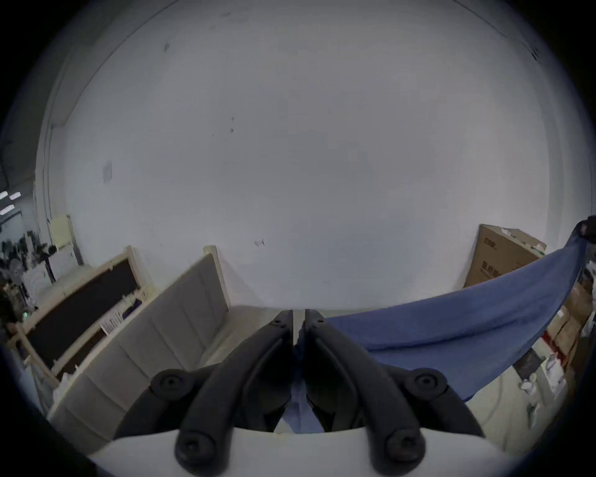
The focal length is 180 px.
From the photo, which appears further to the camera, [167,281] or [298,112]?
[167,281]

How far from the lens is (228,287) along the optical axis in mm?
958

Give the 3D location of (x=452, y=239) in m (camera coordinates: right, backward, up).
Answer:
(0.819, -0.705, -0.003)

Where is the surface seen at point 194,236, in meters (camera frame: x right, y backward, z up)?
(-0.578, -0.872, 0.017)

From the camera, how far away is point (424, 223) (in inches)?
27.69

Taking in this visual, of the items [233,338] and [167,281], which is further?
[167,281]

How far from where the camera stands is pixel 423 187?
2.130 feet

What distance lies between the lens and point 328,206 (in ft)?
2.43

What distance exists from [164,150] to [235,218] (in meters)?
0.60

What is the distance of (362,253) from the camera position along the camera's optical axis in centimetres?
79.4

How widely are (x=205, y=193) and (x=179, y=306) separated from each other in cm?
54.2

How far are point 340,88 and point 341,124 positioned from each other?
17.1 cm

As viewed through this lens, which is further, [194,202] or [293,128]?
[194,202]

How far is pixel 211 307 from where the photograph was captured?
775 millimetres

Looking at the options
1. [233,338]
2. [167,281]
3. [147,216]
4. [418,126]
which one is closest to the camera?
[418,126]

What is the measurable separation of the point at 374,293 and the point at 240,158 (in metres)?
0.94

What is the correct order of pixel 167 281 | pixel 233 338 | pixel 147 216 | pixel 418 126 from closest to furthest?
pixel 418 126
pixel 233 338
pixel 147 216
pixel 167 281

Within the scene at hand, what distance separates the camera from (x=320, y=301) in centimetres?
91.3

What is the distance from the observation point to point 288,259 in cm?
85.2

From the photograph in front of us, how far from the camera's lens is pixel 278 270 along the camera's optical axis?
2.884 ft

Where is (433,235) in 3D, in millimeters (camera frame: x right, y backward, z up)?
(677, -716, 17)

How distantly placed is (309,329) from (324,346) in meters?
0.01

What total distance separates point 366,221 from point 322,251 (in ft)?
0.80
